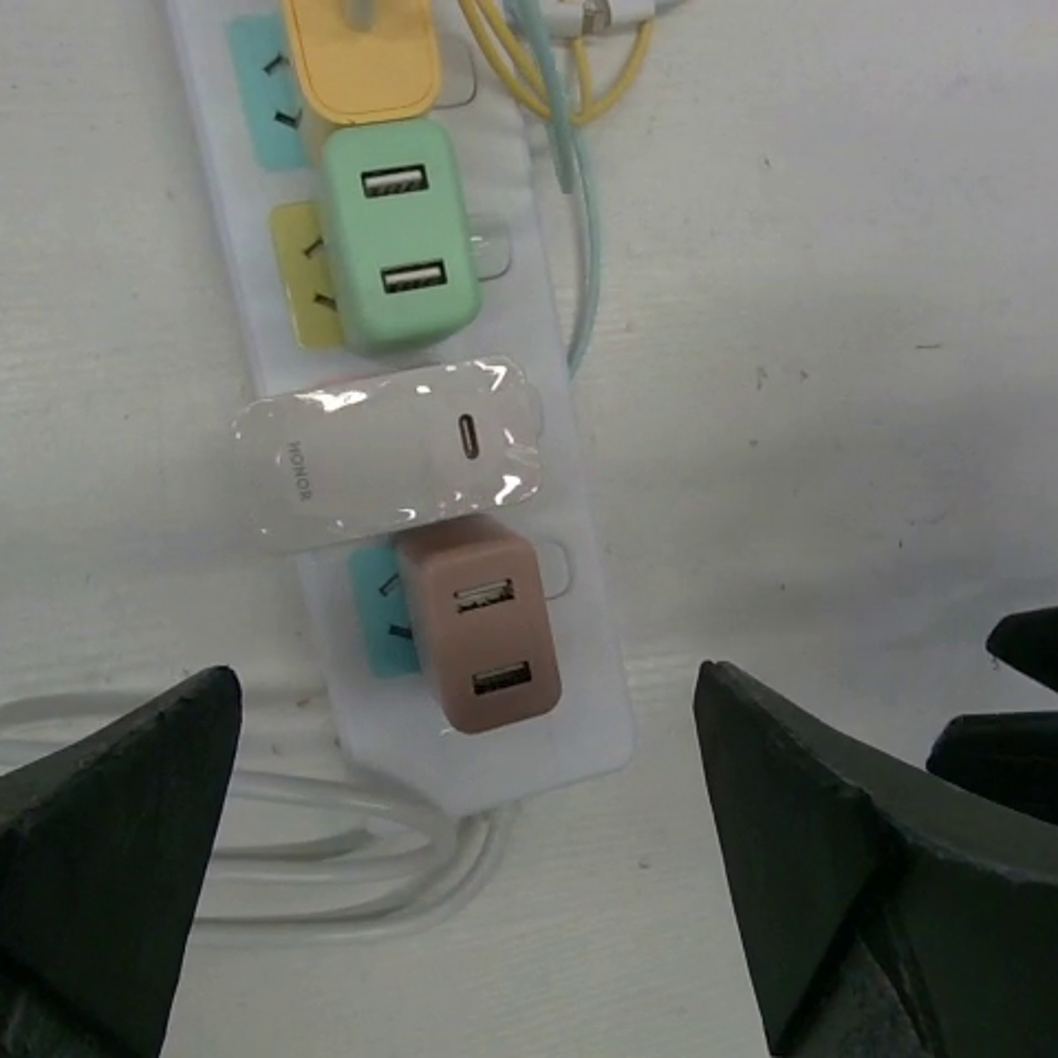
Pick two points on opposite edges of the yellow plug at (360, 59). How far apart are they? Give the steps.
True size ≈ 3.0 cm
Opposite edges: (294, 65), (439, 53)
Size in the image = √((439 - 294)² + (65 - 53)²) = 145 px
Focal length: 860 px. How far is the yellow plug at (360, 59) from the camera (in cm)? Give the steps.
Depth = focal length · true size / size in the image = 860 · 3.0 / 145 = 17.8 cm
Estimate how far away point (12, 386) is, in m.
0.219
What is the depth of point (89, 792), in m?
0.095
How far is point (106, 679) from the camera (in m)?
0.233
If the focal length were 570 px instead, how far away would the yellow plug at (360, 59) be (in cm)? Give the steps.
Depth = focal length · true size / size in the image = 570 · 3.0 / 145 = 11.8 cm
